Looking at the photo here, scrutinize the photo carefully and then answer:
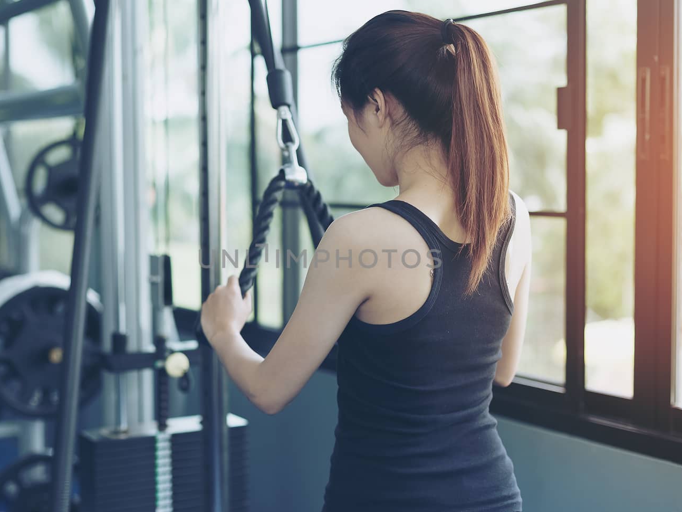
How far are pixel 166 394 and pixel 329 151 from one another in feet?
3.84

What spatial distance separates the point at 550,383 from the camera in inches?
74.3

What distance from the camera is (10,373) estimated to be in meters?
2.50

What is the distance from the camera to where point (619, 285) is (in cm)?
213

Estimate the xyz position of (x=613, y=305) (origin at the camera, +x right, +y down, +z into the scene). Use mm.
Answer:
(713, 131, 2218)

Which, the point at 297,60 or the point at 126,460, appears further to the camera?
the point at 297,60

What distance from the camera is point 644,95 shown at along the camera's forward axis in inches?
62.9

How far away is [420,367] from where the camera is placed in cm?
103

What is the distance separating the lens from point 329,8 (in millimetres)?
2514

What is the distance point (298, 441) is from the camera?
8.17ft

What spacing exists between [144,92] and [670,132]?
1121 millimetres

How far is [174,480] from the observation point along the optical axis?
1.81 metres

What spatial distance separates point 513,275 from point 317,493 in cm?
144

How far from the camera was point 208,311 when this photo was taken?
4.23 ft

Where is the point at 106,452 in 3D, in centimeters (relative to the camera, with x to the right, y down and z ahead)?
(-50, 42, 176)

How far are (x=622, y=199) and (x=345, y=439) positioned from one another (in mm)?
1248

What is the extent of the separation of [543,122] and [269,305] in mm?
2257

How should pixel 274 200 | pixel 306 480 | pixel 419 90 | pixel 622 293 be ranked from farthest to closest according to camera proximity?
pixel 306 480, pixel 622 293, pixel 274 200, pixel 419 90

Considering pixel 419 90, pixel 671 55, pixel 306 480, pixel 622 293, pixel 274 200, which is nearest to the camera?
pixel 419 90

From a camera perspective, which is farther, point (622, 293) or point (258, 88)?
point (258, 88)

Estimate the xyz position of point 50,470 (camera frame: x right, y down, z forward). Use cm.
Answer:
(-52, 38, 148)

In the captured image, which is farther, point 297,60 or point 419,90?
point 297,60

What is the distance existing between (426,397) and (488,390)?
5.0 inches
